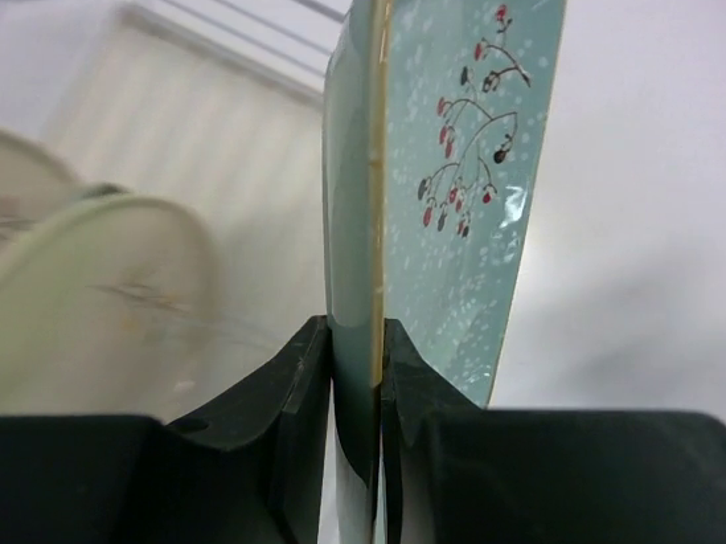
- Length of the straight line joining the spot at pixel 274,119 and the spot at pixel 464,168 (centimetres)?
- approximately 31.0 cm
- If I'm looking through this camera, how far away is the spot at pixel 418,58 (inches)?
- approximately 5.5 in
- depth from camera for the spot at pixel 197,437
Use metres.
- approximately 0.069 m
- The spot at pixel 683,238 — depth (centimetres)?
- approximately 54.0 cm
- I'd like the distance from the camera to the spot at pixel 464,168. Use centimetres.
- approximately 16.7 cm
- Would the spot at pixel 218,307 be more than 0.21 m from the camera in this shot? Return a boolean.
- true
